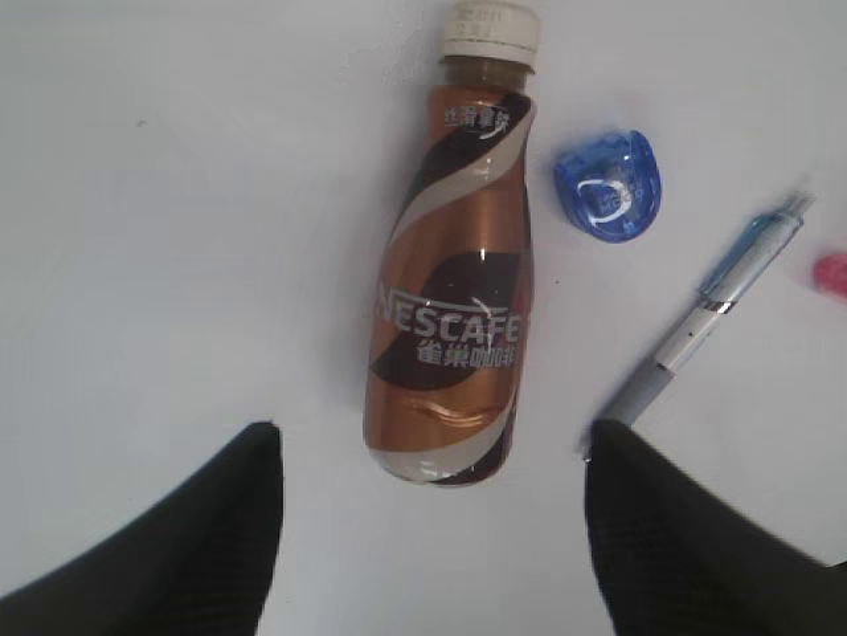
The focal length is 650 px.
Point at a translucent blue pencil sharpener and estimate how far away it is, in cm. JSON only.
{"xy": [606, 178], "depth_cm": 24.5}
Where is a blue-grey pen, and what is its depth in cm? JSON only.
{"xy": [772, 231], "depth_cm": 27.3}
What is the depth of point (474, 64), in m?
0.21
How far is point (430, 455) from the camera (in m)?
0.22
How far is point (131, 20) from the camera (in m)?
0.23
